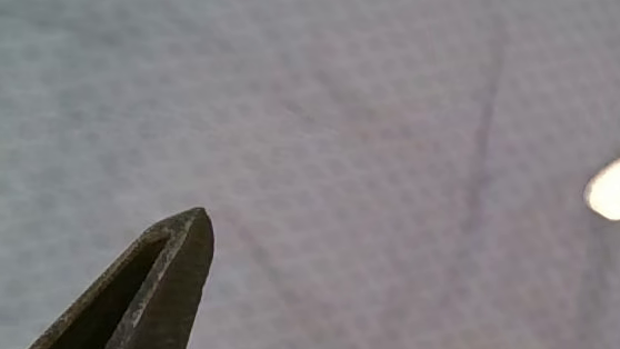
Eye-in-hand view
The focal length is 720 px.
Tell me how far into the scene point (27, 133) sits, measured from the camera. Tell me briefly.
The depth of point (27, 133) is 0.234 m.
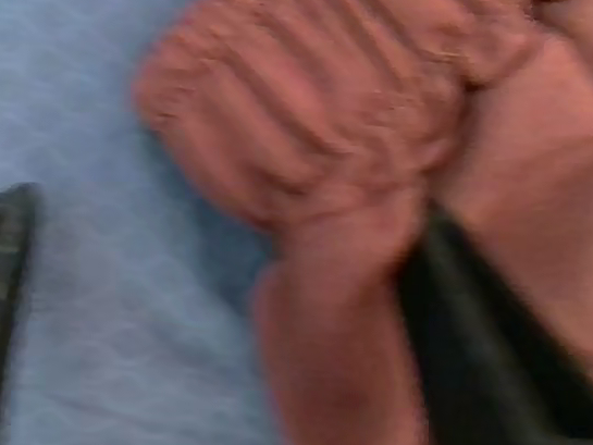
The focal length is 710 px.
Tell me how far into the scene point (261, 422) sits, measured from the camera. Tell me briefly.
The depth of point (261, 422) is 0.135 m.
